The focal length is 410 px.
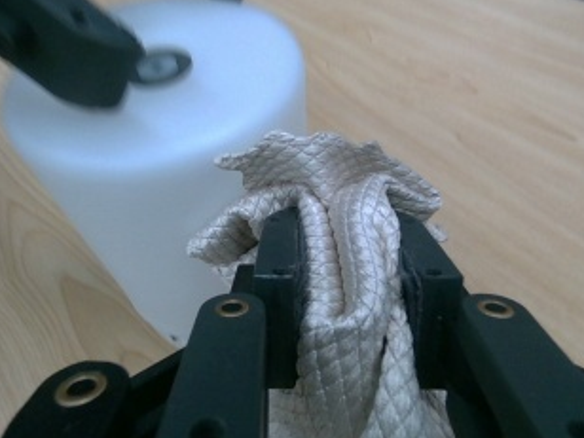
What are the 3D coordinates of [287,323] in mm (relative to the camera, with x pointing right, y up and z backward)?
(-1, -19, -77)

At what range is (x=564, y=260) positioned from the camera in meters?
0.204

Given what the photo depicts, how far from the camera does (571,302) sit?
0.190 meters

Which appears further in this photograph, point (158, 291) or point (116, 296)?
point (116, 296)

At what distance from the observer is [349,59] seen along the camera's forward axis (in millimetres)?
320

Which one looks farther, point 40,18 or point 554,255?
point 554,255

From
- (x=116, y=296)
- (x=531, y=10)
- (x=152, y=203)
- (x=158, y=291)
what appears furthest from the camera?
(x=531, y=10)

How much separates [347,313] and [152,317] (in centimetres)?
11.7

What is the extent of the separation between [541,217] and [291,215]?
18.0cm

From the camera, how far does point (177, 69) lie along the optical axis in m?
0.112

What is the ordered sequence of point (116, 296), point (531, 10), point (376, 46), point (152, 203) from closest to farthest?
point (152, 203) < point (116, 296) < point (376, 46) < point (531, 10)

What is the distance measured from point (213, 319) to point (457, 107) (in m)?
0.264

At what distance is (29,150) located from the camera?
0.097 m

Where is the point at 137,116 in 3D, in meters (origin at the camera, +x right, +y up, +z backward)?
(-0.037, 0.025, -0.100)

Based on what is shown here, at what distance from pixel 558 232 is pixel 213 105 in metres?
0.200

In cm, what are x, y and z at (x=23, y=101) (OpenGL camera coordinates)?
(-6.8, 3.0, -10.5)

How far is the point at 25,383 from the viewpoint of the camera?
181mm

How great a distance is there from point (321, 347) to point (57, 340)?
0.166 meters

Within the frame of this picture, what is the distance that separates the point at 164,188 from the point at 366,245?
49mm

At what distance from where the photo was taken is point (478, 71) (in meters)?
0.304

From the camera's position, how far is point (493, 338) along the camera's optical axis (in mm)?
61

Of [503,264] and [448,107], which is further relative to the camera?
[448,107]

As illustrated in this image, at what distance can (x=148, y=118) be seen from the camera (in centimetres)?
10.0
